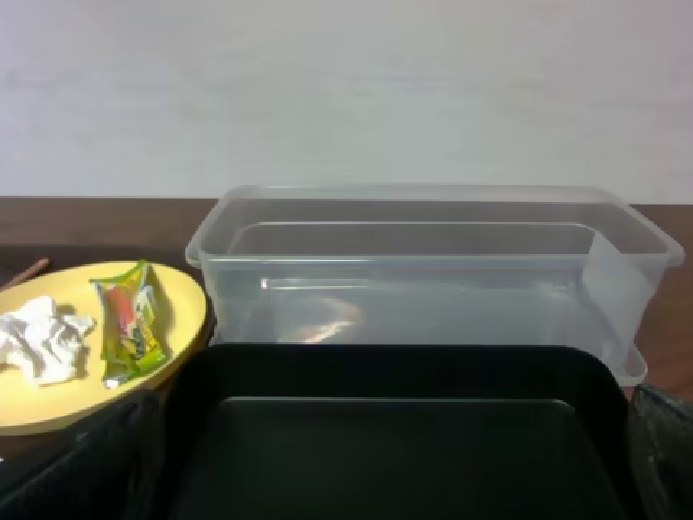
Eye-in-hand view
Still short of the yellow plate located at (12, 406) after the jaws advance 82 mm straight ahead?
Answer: yes
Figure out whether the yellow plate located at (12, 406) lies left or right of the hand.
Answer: left
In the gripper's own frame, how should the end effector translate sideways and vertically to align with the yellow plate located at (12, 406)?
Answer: 244 mm left, then 142 mm down
